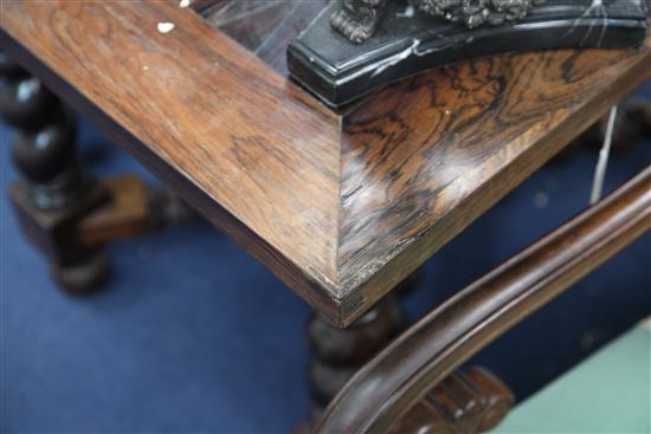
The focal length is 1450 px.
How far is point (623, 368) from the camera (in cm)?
186.1
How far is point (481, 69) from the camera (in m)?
1.780
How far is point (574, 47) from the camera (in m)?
1.820
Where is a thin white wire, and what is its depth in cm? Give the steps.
Location: (603, 160)
Endpoints: (593, 203), (616, 105)
Span in the image = sqrt((616 - 593)**2 + (203 - 105)**2) = 101 px
Physical span ~ 14.0 cm
Depth = focal length * physical span / span in the image = 1450 * 14.0 / 101 = 201.0 cm
